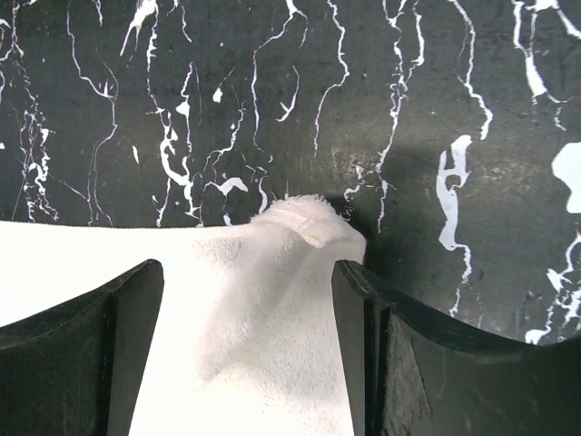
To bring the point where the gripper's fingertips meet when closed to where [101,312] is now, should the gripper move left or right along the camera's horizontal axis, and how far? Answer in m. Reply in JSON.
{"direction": "left", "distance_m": 0.028}

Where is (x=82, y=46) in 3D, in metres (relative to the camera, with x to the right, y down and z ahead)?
(-0.122, -0.100, 0.223)

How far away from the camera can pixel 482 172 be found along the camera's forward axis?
181 mm

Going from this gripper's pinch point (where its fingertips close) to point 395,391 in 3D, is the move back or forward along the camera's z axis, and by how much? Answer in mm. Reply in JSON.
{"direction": "back", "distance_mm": 66}

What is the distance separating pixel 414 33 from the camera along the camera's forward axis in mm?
182

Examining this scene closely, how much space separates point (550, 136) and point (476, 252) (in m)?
0.058

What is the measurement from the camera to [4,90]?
240mm

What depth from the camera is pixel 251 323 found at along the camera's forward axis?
0.211 meters

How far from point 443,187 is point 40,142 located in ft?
0.772

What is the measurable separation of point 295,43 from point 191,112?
0.214 feet

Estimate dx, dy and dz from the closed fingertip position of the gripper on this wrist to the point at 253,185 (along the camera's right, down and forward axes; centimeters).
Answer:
(-0.3, -3.6, 5.8)

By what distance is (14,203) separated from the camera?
24.7cm

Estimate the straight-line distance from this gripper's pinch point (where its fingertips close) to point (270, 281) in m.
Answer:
0.057

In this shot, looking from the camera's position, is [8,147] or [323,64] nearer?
[323,64]

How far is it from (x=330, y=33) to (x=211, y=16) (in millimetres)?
64

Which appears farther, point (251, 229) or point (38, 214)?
point (38, 214)

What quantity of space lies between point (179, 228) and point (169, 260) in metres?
0.019

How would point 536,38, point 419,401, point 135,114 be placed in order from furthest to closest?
1. point 135,114
2. point 536,38
3. point 419,401

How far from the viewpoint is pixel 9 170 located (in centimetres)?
24.5

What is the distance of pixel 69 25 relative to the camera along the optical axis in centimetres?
22.4

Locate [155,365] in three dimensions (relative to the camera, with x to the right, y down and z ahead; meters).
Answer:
(-0.081, 0.089, 0.230)

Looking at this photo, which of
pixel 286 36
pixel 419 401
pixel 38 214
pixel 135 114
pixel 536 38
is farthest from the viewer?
pixel 38 214

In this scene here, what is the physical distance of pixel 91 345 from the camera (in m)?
0.083

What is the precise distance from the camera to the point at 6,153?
244 millimetres

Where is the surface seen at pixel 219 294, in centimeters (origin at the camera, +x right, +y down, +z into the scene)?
(-3.9, 4.2, 21.4)

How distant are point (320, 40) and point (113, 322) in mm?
159

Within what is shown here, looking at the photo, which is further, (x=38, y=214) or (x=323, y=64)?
(x=38, y=214)
